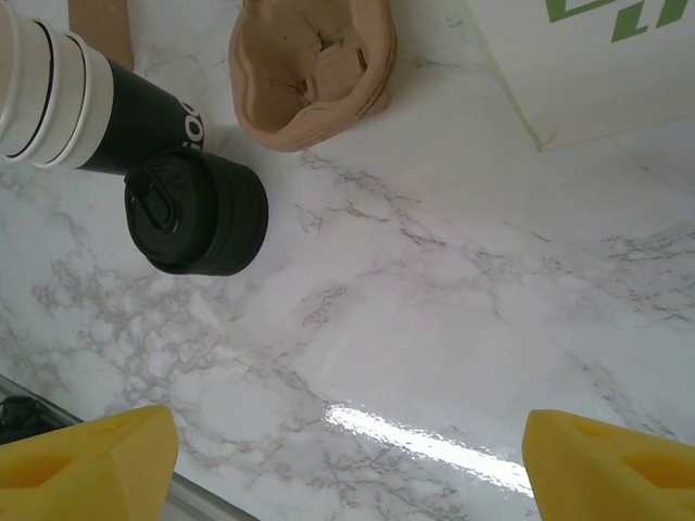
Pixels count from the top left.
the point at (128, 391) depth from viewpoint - 0.391m
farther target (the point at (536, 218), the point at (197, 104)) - The point at (197, 104)
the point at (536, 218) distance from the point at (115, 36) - 0.424m
